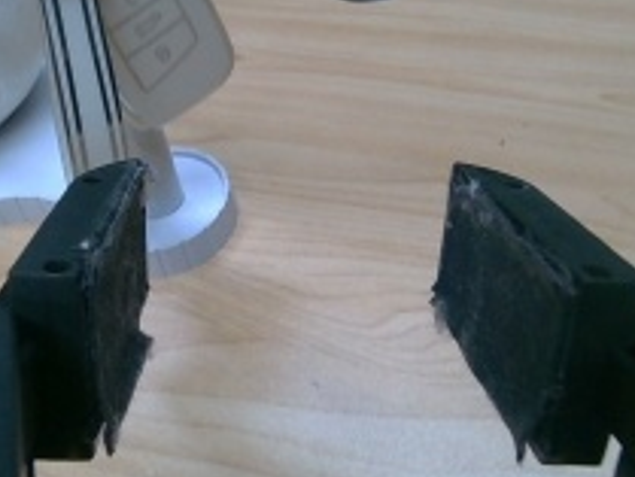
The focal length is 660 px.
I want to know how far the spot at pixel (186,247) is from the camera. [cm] Approximately 24.6 centimetres.
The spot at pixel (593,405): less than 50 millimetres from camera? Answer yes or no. no
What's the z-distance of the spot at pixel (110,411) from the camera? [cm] Looks like 8.0 centimetres.
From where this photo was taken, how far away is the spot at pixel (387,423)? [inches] Its depth is about 8.1 inches.
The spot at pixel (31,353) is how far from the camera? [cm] It's about 7.2 centimetres away.
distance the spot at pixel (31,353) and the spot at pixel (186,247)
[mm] approx 175 millimetres
